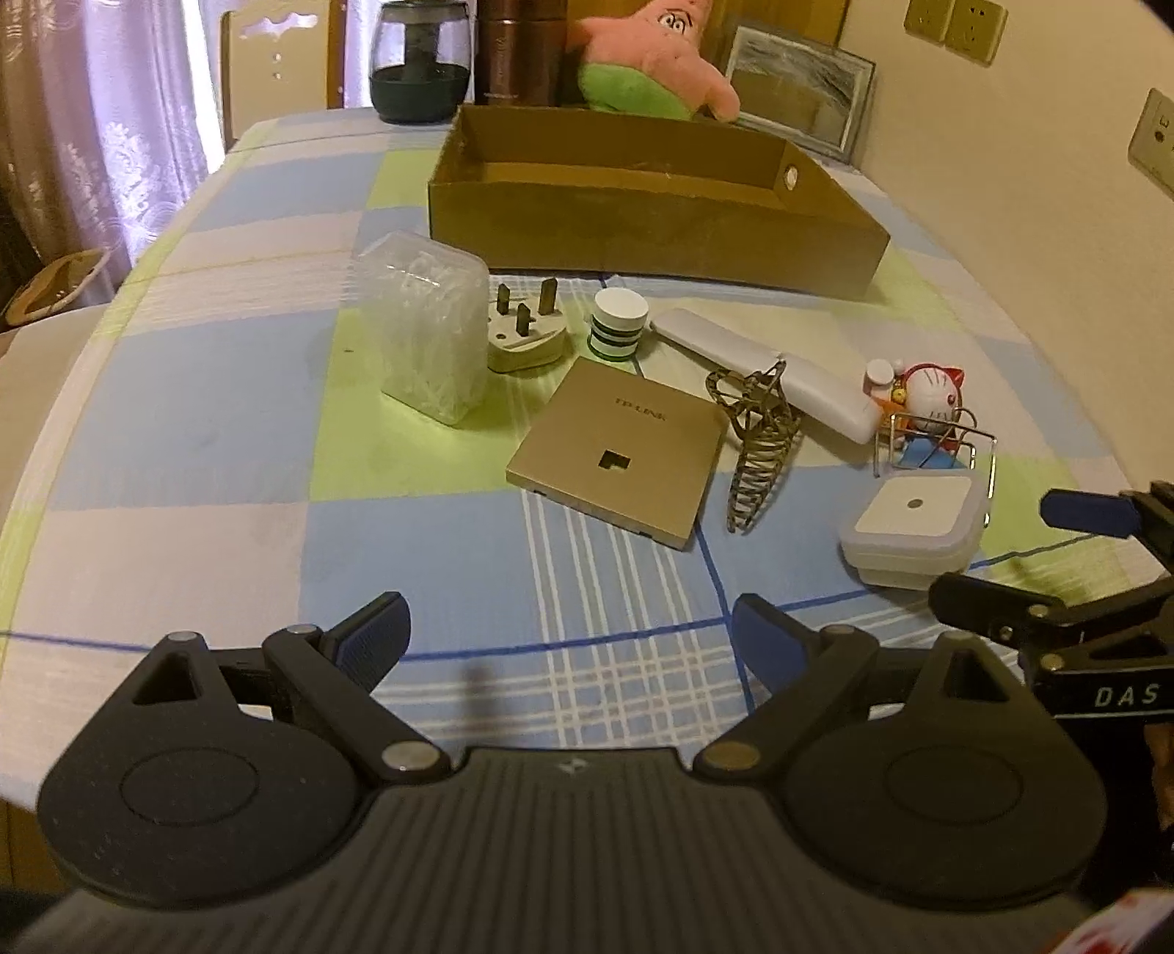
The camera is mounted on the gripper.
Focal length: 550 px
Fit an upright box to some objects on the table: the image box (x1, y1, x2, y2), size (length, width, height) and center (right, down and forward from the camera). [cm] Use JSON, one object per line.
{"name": "metal hair clip", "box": [706, 360, 801, 532], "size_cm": [6.1, 5.2, 3.5], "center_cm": [8.5, -1.5, 25.2]}

